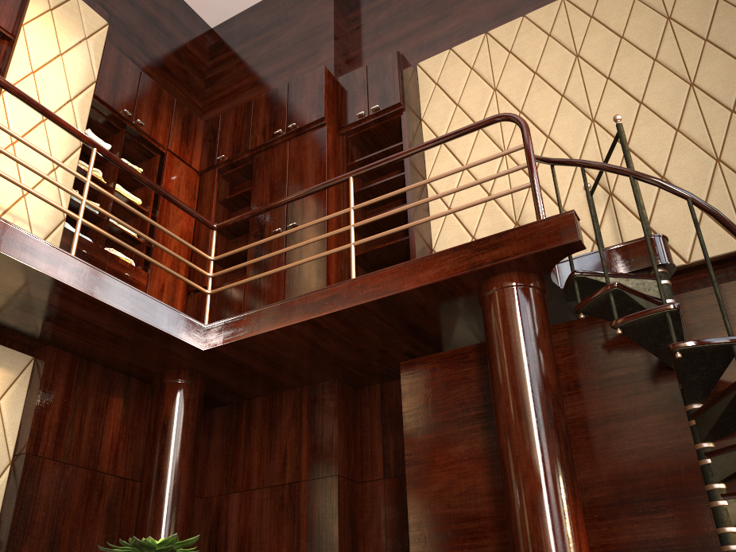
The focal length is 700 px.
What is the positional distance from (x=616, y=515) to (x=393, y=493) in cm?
152

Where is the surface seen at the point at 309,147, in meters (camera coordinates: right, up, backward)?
(-0.44, 0.96, -5.27)

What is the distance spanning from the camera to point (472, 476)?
343 centimetres

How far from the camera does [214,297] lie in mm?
5122

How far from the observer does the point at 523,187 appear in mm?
3437

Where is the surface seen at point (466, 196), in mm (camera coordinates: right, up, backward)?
(682, 551, -4871)

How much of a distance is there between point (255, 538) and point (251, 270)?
1797 mm

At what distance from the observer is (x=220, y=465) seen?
4688 millimetres

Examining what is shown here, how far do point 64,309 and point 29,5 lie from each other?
2.32 meters

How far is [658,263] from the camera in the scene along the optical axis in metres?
3.32

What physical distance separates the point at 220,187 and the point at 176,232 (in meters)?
0.61

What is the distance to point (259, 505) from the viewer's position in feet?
14.4

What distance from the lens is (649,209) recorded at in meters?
4.14

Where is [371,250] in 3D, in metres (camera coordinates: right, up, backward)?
(0.02, 0.17, -4.82)

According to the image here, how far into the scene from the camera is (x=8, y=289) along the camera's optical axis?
3364 millimetres

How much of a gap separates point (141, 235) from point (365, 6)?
356cm

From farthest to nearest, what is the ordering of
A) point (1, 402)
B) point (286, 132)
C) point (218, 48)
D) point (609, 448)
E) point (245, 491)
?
point (218, 48), point (286, 132), point (245, 491), point (1, 402), point (609, 448)

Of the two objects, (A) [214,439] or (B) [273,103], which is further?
(B) [273,103]

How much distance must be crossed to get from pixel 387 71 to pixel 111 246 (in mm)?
2452

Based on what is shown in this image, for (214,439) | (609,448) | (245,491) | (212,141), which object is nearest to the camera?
(609,448)

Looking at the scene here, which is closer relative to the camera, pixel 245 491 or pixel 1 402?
pixel 1 402

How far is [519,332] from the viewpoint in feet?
10.5

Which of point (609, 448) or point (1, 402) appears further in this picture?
point (1, 402)
